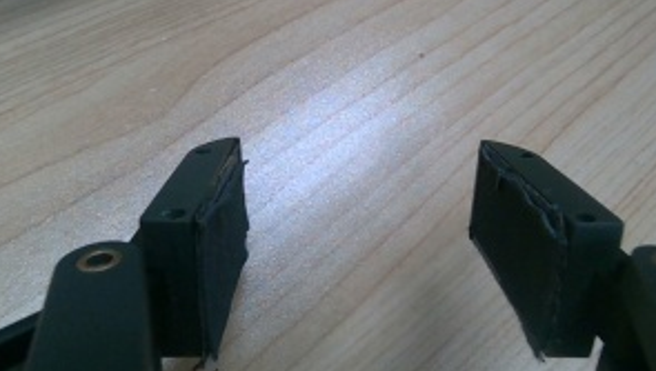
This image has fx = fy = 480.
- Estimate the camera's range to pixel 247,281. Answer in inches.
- Around 4.3 in.
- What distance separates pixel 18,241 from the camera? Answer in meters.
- I'd say 0.103 m.
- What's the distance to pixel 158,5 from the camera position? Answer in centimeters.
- 13.3 cm or so.
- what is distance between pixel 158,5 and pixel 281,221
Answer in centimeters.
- 7.0 cm or so.
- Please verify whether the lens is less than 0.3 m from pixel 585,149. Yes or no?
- yes
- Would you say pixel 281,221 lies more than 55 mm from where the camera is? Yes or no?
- yes
